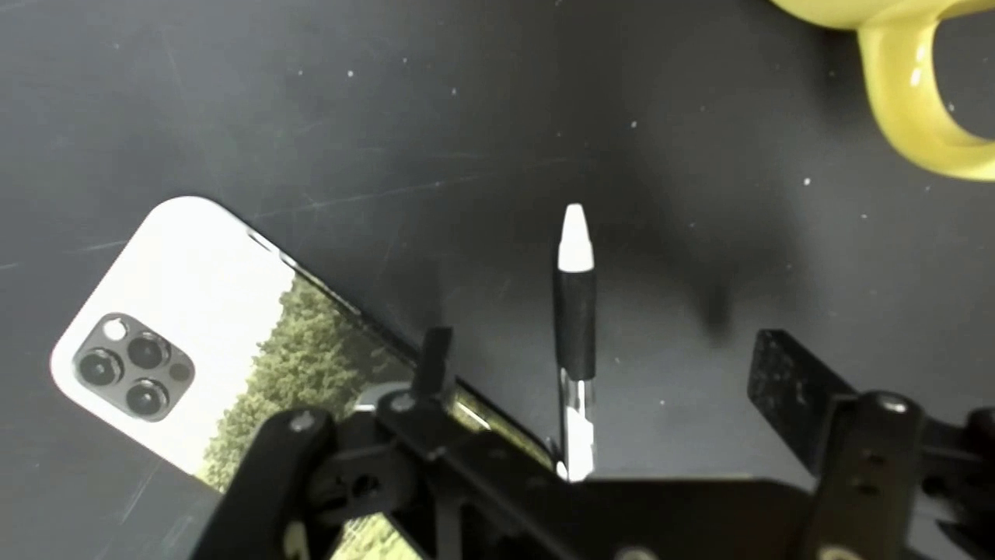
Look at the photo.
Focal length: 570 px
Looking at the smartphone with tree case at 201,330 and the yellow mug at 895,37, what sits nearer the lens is the yellow mug.
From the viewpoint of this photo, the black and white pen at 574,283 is 17.0 centimetres away.
